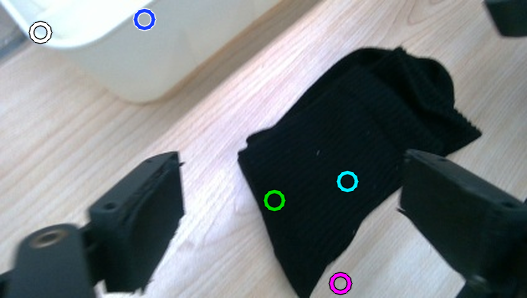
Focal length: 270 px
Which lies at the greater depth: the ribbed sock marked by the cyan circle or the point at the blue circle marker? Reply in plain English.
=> The ribbed sock marked by the cyan circle, I'd say.
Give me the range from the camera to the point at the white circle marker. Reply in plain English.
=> Its depth is about 0.126 m.
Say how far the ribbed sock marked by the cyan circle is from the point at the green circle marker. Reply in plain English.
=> I get 0.045 m.
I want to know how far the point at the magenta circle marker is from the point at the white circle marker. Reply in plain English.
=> Estimated: 0.206 m.
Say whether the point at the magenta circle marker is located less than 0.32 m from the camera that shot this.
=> yes
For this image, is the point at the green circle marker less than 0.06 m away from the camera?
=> no
